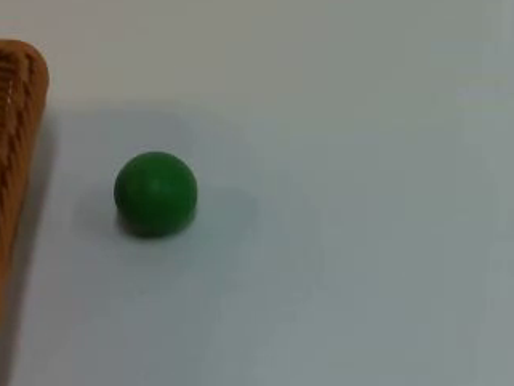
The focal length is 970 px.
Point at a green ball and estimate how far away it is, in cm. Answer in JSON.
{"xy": [157, 188], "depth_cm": 51.9}
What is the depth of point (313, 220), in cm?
55.1
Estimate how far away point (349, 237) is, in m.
0.541
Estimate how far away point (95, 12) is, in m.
0.690
